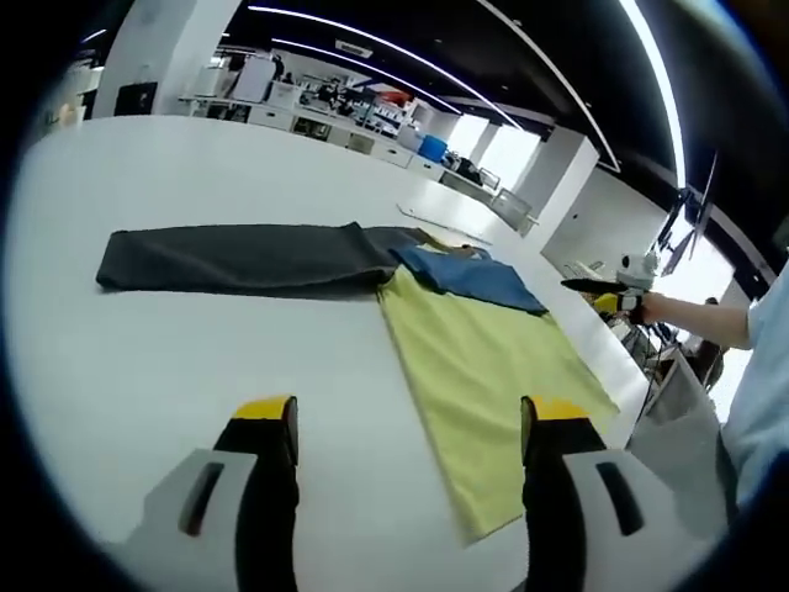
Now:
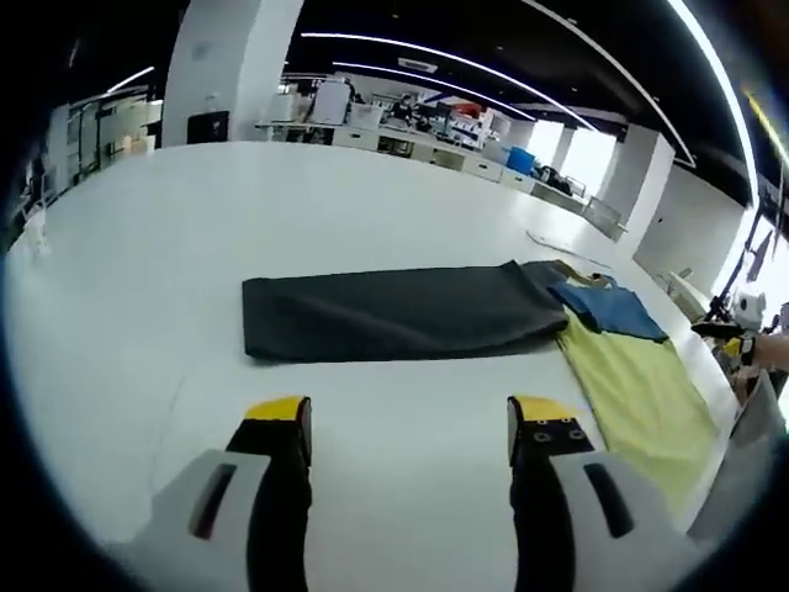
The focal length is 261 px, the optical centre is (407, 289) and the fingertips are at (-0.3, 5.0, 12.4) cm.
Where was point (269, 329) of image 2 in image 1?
[119, 265]
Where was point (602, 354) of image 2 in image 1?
[434, 312]
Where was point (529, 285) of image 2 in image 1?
[366, 244]
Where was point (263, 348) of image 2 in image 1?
[109, 278]
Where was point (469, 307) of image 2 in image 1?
[286, 256]
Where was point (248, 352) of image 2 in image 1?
[98, 280]
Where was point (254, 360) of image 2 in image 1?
[102, 287]
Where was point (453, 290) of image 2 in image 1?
[278, 242]
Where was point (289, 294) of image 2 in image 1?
[140, 241]
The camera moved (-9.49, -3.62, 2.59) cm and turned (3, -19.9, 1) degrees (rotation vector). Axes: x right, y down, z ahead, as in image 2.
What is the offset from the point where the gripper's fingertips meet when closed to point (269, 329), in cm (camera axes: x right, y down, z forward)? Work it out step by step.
Same point in image 1: (119, 265)
Lens distortion: too large to triangulate
Depth: about 16.4 cm
Right of the camera: about -9.7 cm
Down from the camera: about 2.8 cm
Offset = (right, down, depth) - fingertips = (-9.7, 2.8, 16.4) - (-0.3, 5.0, 12.4) = (-9.4, -2.2, 4.0) cm
If I closed now, would that point be between the fingertips? no
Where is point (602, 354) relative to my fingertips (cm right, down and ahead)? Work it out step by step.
Same point in image 1: (434, 312)
Lens distortion: too large to triangulate
Depth: about 22.3 cm
Right of the camera: about 21.7 cm
Down from the camera: about 7.3 cm
Offset = (right, down, depth) - fingertips = (21.7, 7.3, 22.3) - (-0.3, 5.0, 12.4) = (22.0, 2.3, 9.9) cm
If I closed now, would that point be between the fingertips? no
